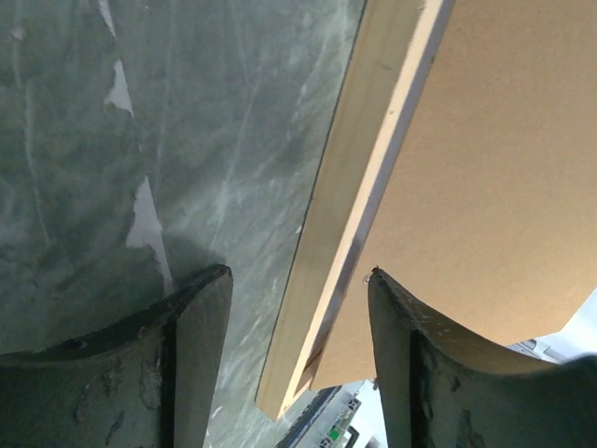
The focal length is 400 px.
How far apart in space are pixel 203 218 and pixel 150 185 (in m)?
0.027

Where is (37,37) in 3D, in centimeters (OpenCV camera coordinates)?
(-4.2, -3.0, 6.5)

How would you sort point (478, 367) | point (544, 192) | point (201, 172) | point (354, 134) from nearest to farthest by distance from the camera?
point (478, 367), point (201, 172), point (354, 134), point (544, 192)

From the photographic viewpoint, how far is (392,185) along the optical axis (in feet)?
0.636

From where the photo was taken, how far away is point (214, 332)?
0.400 feet

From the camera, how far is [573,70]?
20.0cm

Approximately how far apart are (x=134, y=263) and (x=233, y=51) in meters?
0.062

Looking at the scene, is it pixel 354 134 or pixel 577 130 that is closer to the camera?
pixel 354 134

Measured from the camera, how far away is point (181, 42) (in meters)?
0.086

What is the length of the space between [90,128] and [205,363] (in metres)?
0.068

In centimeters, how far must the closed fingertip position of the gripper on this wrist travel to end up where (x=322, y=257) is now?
4.6

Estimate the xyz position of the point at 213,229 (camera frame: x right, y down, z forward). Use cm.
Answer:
(-2.8, 0.2, 13.3)

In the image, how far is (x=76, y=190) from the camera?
0.086 m

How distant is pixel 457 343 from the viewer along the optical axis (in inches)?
3.04

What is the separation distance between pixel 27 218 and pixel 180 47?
0.047 meters

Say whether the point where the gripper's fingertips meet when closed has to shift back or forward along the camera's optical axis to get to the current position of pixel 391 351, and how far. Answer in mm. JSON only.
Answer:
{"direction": "back", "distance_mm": 50}

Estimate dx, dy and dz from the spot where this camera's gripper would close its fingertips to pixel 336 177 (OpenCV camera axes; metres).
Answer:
(0.016, -0.038, 0.022)

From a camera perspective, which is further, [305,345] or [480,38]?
[305,345]

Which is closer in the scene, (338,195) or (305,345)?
(338,195)

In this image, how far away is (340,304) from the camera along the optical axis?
234 mm

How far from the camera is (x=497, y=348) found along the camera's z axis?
76mm

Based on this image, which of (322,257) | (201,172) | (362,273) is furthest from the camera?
(362,273)

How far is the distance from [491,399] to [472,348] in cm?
2.8

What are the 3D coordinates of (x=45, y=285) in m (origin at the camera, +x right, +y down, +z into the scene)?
(-0.057, 0.014, 0.092)

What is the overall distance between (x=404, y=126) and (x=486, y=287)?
17.7 centimetres

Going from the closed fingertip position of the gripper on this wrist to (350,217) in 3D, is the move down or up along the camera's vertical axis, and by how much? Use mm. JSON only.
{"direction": "up", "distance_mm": 21}

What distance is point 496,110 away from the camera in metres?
0.194
